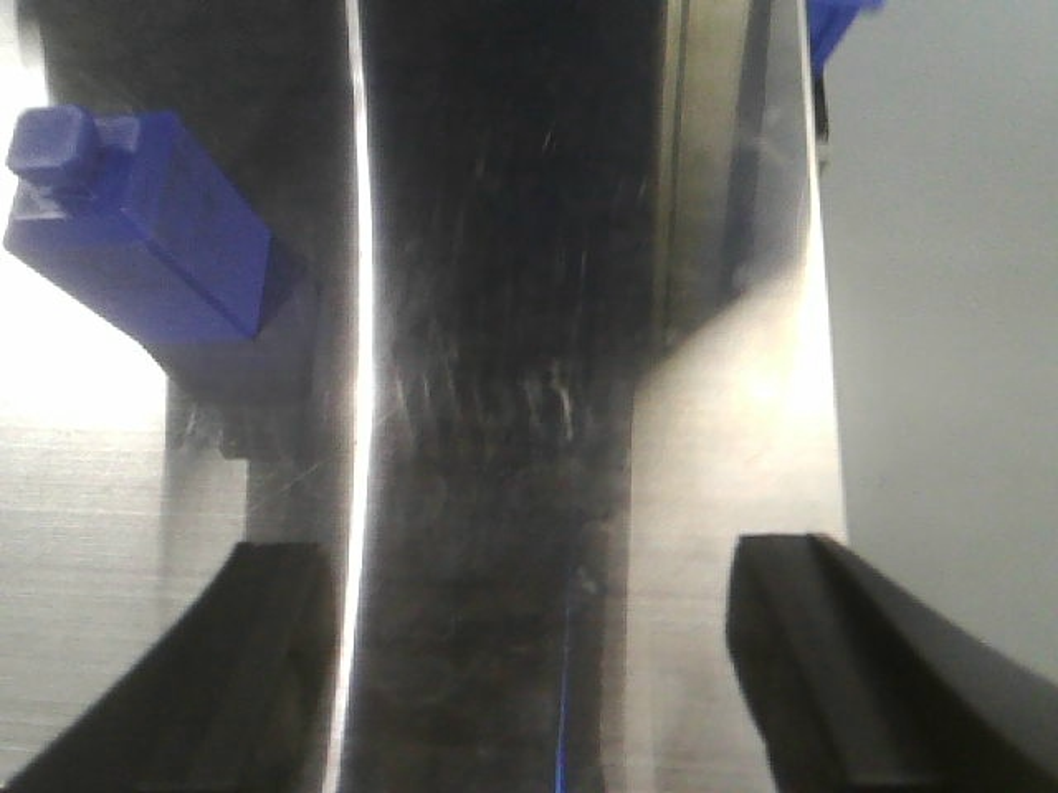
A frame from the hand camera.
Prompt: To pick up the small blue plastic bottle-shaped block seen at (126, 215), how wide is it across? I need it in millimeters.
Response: around 63 millimeters

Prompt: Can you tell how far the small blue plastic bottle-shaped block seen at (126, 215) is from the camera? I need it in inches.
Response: around 8.9 inches

